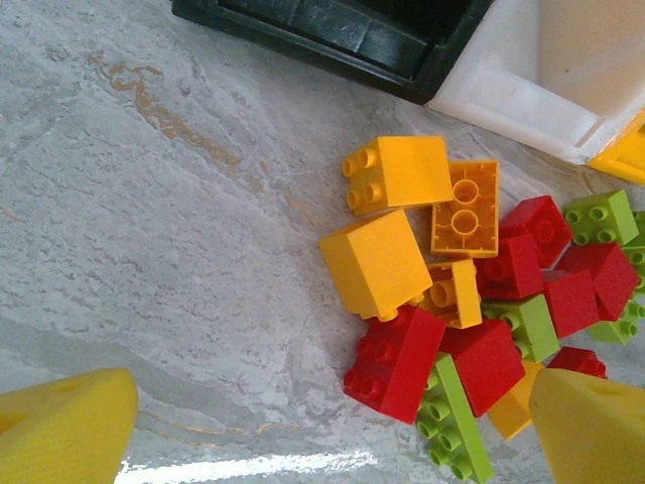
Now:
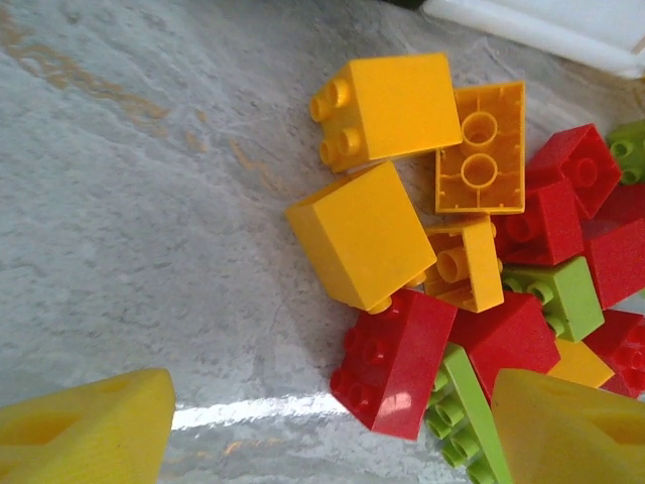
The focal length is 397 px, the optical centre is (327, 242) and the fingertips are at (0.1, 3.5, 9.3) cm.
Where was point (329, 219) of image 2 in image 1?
[357, 245]
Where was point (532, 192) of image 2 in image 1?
[504, 241]
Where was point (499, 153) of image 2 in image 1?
[479, 210]
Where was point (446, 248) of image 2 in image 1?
[439, 279]
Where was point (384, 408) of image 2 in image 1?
[388, 397]
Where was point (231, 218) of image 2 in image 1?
[278, 242]
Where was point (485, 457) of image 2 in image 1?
[466, 450]
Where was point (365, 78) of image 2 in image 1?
[387, 149]
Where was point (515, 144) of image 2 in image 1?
[491, 204]
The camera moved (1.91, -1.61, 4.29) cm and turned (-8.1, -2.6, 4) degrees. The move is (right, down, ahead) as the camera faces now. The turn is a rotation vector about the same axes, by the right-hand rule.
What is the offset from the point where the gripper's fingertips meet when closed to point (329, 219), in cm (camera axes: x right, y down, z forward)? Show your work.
In image 1: (357, 245)
Lens distortion: small
Without the rotation = (357, 245) rotated by (8.1, 2.6, -4) degrees = (374, 186)
Parallax in x = 374 - 329 = 45 px
Pixels from centre = 374 - 327 = 47 px
Depth = (focal length × move right - pixels from centre × move ahead) / parallax = (397 × 1.91 - 47 × 4.29) / 45 = (758.27 - 201.63) / 45 = 556.64 / 45 = 12.4 cm
Right of the camera = (x - centre x) × depth / focal length = (329 - 327) × 12.4 / 397 = 0.1 cm
Down from the camera = (y - centre y) × depth / focal length = (219 - 242) × 12.4 / 397 = -0.7 cm
From the fingertips = (right, down, depth) - fingertips = (0.1, -0.7, 12.4) - (0.1, 3.5, 9.3) = (0.0, -4.2, 3.1) cm
Between the fingers? no
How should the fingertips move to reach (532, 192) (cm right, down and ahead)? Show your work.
In image 1: (504, 241)
Lens distortion: small
Without the rotation = (504, 241) rotated by (8.1, 2.6, -4) degrees = (526, 170)
Parallax in y = 170 - 192 = -22 px
Pixels from centre = 170 - 242 = -72 px
Depth = (focal length × move down - pixels from centre × move ahead) / parallax = (397 × (-1.61) - (-72) × 4.29) / (-22) = (-639.17 - (-308.88)) / (-22) = -330.29 / (-22) = 15.0 cm
Right of the camera = (x - centre x) × depth / focal length = (532 - 327) × 15.0 / 397 = 7.7 cm
Down from the camera = (y - centre y) × depth / focal length = (192 - 242) × 15.0 / 397 = -1.9 cm
From the fingertips = (right, down, depth) - fingertips = (7.7, -1.9, 15.0) - (0.1, 3.5, 9.3) = (7.6, -5.4, 5.7) cm
Between the fingers? no
